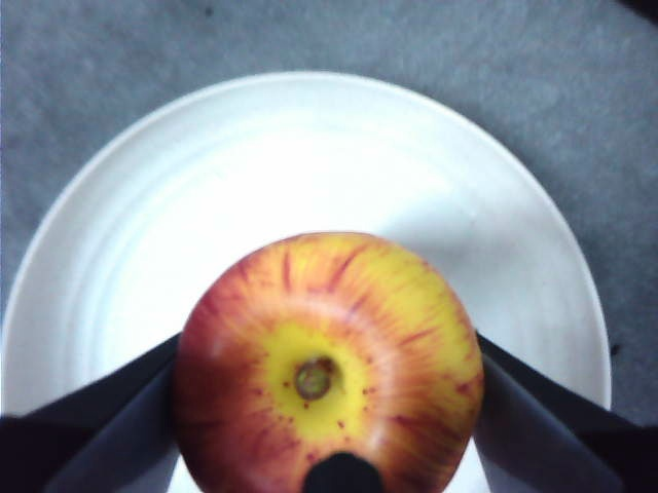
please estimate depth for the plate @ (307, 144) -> 18.2 cm
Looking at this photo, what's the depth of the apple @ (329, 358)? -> 9.0 cm
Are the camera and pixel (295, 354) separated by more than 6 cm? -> yes
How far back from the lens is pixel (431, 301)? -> 9.5 cm
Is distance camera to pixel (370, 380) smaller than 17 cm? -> yes
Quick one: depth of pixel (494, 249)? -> 17.1 cm
